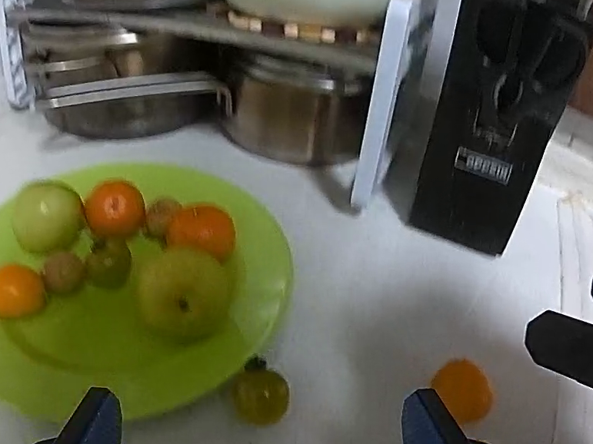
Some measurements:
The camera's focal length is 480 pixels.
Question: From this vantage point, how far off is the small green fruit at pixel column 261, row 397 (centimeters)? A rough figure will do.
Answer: Roughly 22 cm

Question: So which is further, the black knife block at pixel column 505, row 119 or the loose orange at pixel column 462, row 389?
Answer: The black knife block

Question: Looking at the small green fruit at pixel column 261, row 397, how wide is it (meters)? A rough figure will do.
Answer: Roughly 0.03 m

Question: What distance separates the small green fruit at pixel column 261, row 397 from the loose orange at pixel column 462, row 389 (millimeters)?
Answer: Roughly 103 mm

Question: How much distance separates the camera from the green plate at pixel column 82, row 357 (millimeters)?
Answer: Roughly 242 mm

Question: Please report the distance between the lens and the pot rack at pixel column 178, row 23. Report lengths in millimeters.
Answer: Roughly 317 mm

